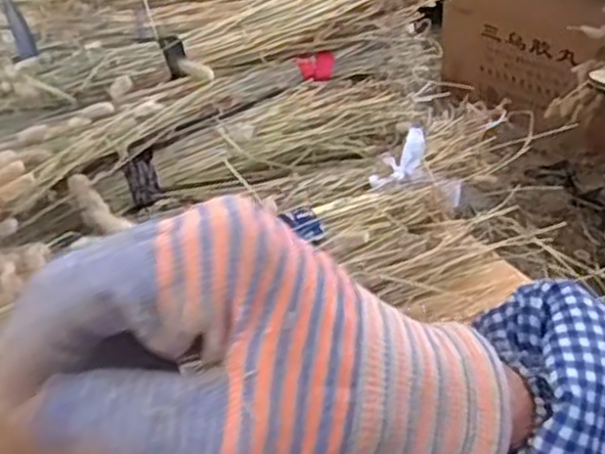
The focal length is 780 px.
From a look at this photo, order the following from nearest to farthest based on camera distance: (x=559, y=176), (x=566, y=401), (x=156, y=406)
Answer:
(x=156, y=406) → (x=566, y=401) → (x=559, y=176)

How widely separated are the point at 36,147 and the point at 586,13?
1663 millimetres

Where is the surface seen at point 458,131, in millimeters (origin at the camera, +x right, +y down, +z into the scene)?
(193, -119, 946)

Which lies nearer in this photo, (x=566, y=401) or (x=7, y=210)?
(x=566, y=401)

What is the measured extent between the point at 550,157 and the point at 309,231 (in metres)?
1.585

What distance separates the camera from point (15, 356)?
205 mm

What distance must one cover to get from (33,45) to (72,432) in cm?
75.0

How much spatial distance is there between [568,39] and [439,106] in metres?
1.330

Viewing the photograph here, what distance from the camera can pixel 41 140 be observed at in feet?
2.424

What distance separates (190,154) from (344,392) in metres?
0.643

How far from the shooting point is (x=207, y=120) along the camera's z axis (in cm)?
83.5

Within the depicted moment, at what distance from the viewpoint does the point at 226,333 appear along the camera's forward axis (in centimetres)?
20.8

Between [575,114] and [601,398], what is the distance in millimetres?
1531

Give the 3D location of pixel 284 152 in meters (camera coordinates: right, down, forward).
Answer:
(-0.019, -0.083, 0.862)

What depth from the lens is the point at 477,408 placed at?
0.236 meters

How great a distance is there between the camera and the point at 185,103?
0.819 m

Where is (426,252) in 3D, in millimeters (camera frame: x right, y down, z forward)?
(122, 24, 762)

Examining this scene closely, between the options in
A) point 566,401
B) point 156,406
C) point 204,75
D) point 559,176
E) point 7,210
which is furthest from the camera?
point 559,176

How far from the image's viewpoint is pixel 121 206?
793mm

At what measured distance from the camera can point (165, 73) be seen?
0.829 meters

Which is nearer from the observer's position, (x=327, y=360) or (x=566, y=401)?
(x=327, y=360)

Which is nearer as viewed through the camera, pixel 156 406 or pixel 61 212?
pixel 156 406

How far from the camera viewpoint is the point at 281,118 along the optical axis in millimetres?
864
